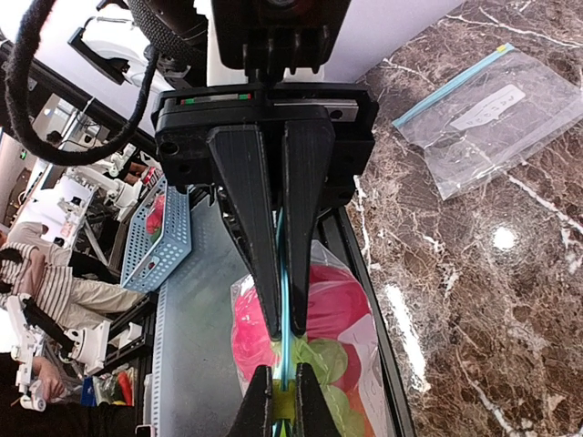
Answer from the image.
<question>Is the surface at (475, 257) more than 50 cm from where the picture was taken? Format: JSON</question>
<answer>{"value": false}</answer>
<question>Next: the surface at (337, 179) or the surface at (163, 236), which is closer to the camera? Format: JSON</question>
<answer>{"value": "surface at (337, 179)"}</answer>
<question>From the viewpoint of this shot, is the surface at (135, 345) under 40 cm away? Format: JSON</question>
<answer>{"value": false}</answer>
<question>State how much farther from the camera the surface at (414, 250) is than the surface at (187, 27). Report lengths in centimeters. Format: JSON</question>
<answer>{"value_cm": 17.2}</answer>
<question>Need depth of the surface at (96, 216) from the camera. Report lengths in centimeters. Format: JSON</question>
<answer>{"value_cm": 343.6}</answer>
